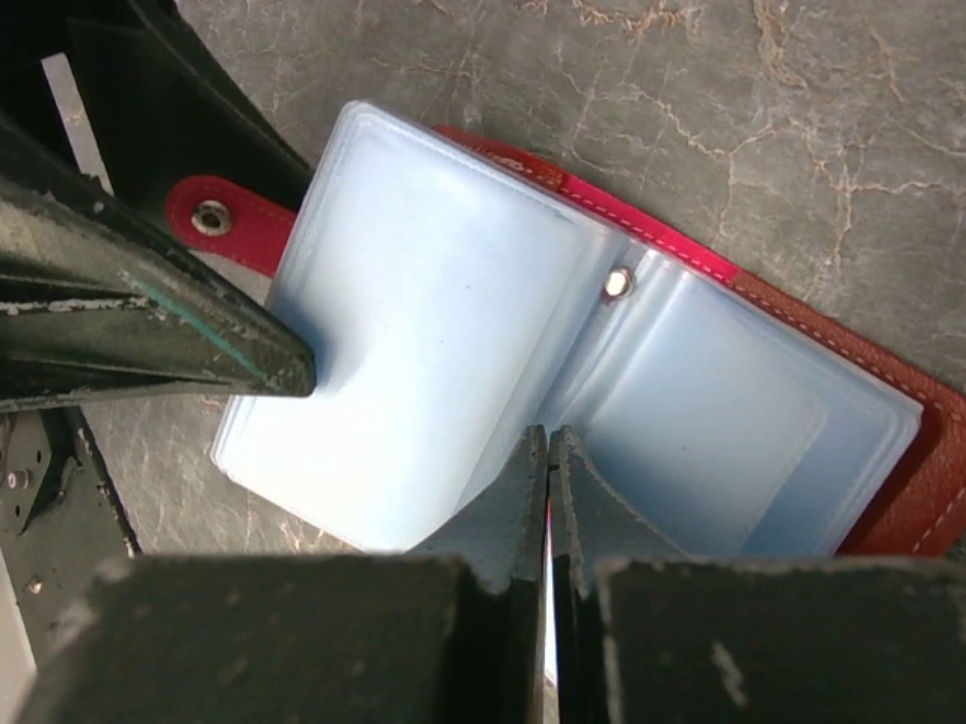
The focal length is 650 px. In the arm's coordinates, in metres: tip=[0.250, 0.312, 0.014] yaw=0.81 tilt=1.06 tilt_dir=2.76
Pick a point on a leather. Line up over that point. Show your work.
Leather: pixel (962, 459)
Going straight down, the gripper lands at: (567, 435)
Gap right in the image: about 0.081 m
Gap up in the image: about -0.002 m
Image right, in the arm's axes = (cos(yaw), sin(yaw)) = (cos(0.81), sin(0.81)) = (0.689, 0.724)
Image up, in the arm's axes = (-sin(yaw), cos(yaw)) = (-0.724, 0.689)
Move = gap right * image right + gap up * image up = 0.081 * (0.689, 0.724) + (-0.002) * (-0.724, 0.689) = (0.057, 0.057) m
New position = tip + move = (0.250, 0.312) + (0.057, 0.057) = (0.307, 0.369) m
Distance to move = sqrt(0.057^2 + 0.057^2) = 0.081 m
Lined up already (within 0.02 m)? 0.081 >= 0.02, so no
